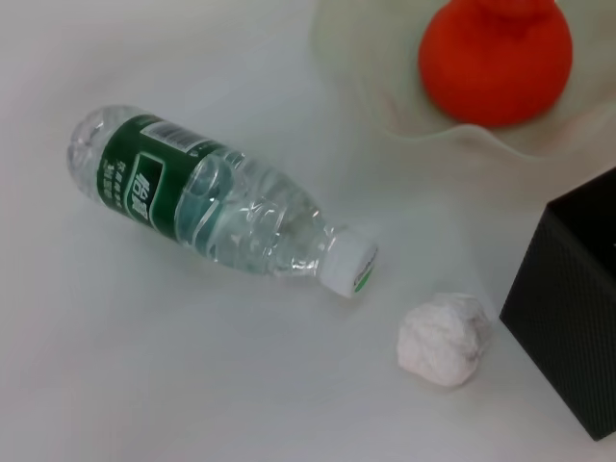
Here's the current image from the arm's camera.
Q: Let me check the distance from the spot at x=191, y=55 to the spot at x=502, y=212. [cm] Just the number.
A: 24
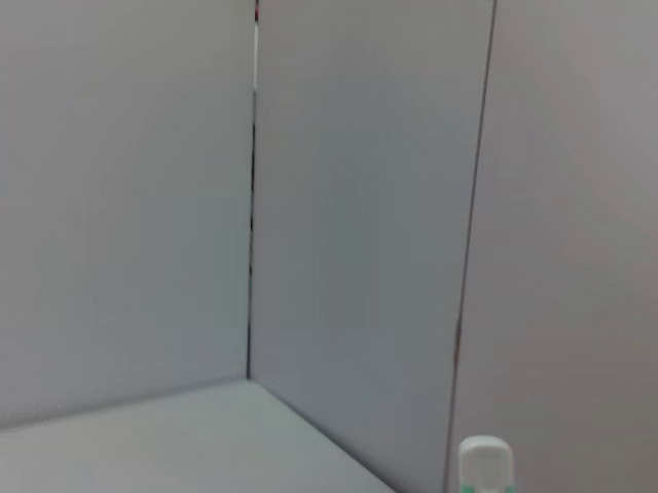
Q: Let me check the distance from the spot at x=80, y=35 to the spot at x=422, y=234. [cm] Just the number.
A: 46
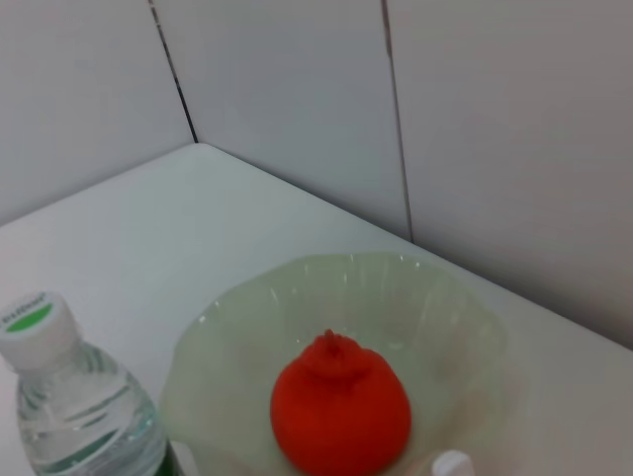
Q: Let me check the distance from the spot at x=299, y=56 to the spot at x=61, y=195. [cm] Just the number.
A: 39
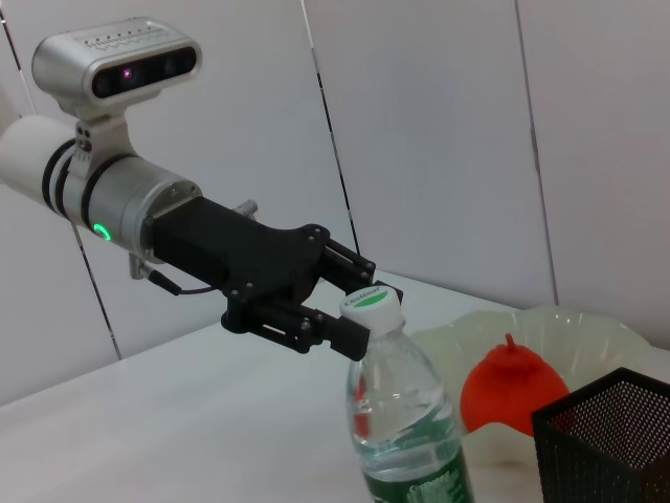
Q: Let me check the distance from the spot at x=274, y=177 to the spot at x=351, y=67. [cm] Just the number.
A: 20
